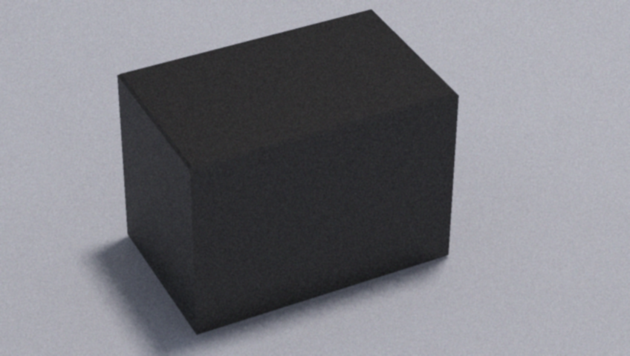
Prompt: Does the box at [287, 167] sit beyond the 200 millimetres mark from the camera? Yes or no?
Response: yes

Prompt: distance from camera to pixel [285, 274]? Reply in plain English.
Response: In camera coordinates, pixel [285, 274] has a depth of 508 millimetres.

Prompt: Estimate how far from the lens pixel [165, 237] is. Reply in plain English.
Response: The distance between the lens and pixel [165, 237] is 507 millimetres.

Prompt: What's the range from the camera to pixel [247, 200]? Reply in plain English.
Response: Pixel [247, 200] is at a depth of 487 millimetres.

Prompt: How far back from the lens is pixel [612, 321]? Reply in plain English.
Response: The distance between the camera and pixel [612, 321] comes out to 512 millimetres.

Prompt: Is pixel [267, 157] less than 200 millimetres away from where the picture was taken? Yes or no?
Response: no

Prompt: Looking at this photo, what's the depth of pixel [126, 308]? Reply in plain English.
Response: The distance between the lens and pixel [126, 308] is 515 millimetres.

